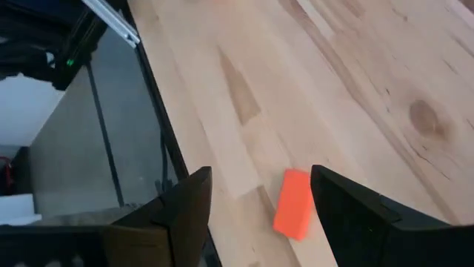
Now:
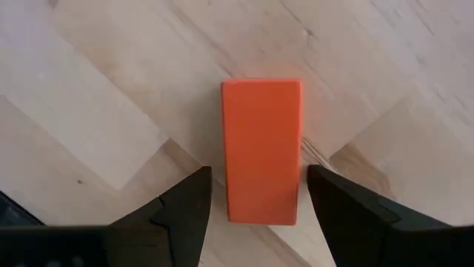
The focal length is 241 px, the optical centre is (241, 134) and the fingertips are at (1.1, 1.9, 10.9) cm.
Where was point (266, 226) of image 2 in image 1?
[288, 241]
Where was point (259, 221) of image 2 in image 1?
[286, 233]
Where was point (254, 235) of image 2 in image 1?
[282, 246]
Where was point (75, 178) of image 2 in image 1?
[220, 187]
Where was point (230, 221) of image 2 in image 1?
[274, 231]
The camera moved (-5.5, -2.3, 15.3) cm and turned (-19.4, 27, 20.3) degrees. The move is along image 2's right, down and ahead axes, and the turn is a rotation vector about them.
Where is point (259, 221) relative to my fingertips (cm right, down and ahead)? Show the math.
Match in image 1: (286, 233)
Lens distortion: small
Without the rotation = (286, 233) rotated by (19.4, -27, -20.3) degrees = (188, 146)
Parallax in y = 146 - 221 = -75 px
Pixels from centre = 146 - 134 = 12 px
Depth = (focal length * move down - pixels from centre * move ahead) / parallax = (241 * (-2.3) - 12 * 15.3) / (-75) = (-554.3 - 183.6) / (-75) = -737.9 / (-75) = 9.8 cm
Right of the camera = (x - centre x) * depth / focal length = (259 - 241) * 9.8 / 241 = 0.7 cm
Down from the camera = (y - centre y) * depth / focal length = (221 - 134) * 9.8 / 241 = 3.5 cm
From the fingertips = (right, down, depth) - fingertips = (0.7, 3.5, 9.8) - (1.1, 1.9, 10.9) = (-0.4, 1.6, -1.1) cm
Would the fingertips close on that exact spot? maybe
